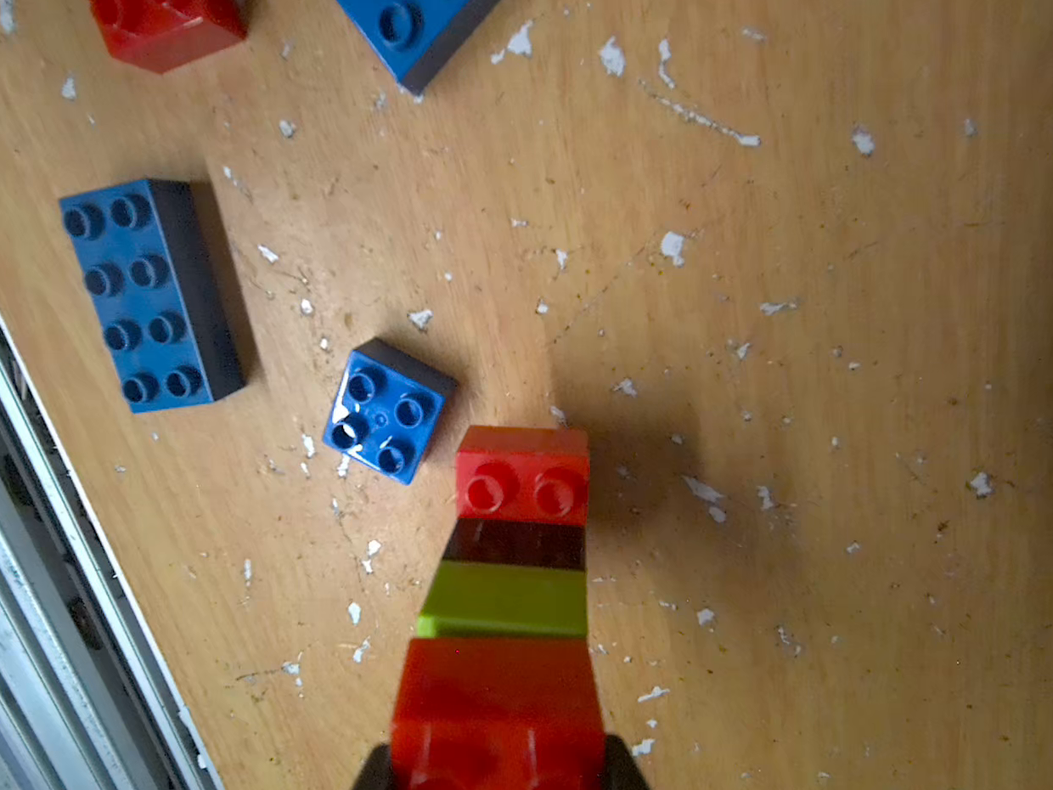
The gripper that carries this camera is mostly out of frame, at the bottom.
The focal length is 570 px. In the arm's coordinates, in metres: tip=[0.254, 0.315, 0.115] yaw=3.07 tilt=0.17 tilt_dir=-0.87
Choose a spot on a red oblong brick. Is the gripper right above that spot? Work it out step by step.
Red oblong brick: pixel (493, 691)
Spot straight below the gripper: (482, 773)
Offset right in the image ≈ 0.003 m
Offset up in the image ≈ 0.018 m
Image right, in the arm's axes = (cos(yaw), sin(yaw)) = (cos(3.07), sin(3.07)) = (-0.997, 0.072)
Image up, in the arm's axes = (-sin(yaw), cos(yaw)) = (-0.072, -0.997)
Move = offset right × image right + offset up × image up = 0.003 × (-0.997, 0.072) + 0.018 × (-0.072, -0.997) = (-0.004, -0.018) m
Goal = tip + move = (0.254, 0.315) + (-0.004, -0.018) = (0.250, 0.297) m
Length of the move = √((-0.004)² + (-0.018)²) = 0.018 m
Lined up (within 0.02 m)? 0.018 < 0.02, so yes
